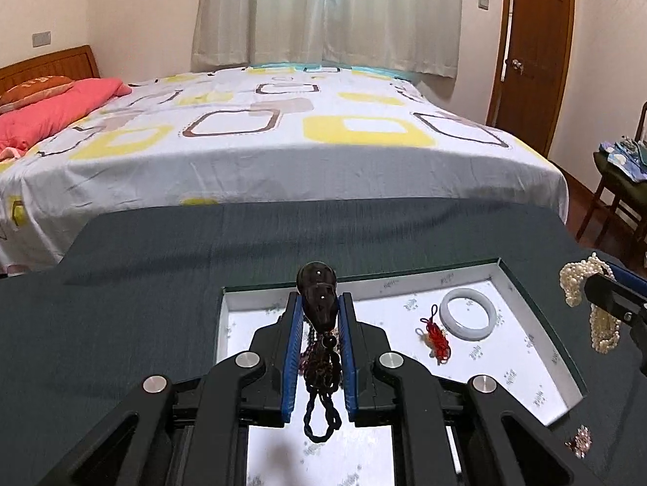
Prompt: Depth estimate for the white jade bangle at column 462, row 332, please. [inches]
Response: I'd say 10.8 inches.

